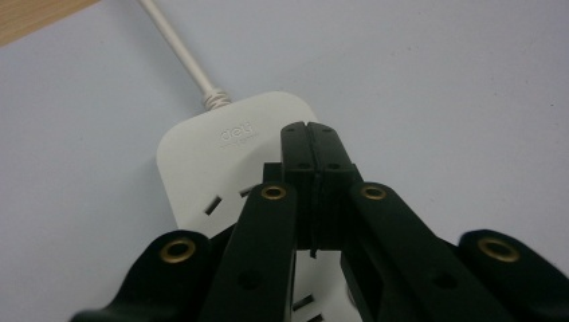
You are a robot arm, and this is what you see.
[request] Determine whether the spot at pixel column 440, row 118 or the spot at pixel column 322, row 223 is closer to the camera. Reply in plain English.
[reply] The spot at pixel column 322, row 223.
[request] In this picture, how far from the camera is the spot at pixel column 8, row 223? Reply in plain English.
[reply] About 131 mm from the camera.
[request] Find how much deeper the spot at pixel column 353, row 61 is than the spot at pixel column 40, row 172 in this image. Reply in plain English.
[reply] The spot at pixel column 353, row 61 is 46 mm farther back.
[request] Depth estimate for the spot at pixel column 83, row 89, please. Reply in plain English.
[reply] It's roughly 165 mm from the lens.
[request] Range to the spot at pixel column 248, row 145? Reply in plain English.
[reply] The spot at pixel column 248, row 145 sits about 120 mm away.
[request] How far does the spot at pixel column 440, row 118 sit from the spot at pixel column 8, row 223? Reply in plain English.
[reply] Straight line: 228 mm.
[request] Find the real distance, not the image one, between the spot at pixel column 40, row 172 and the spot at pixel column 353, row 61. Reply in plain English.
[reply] Roughly 185 mm.
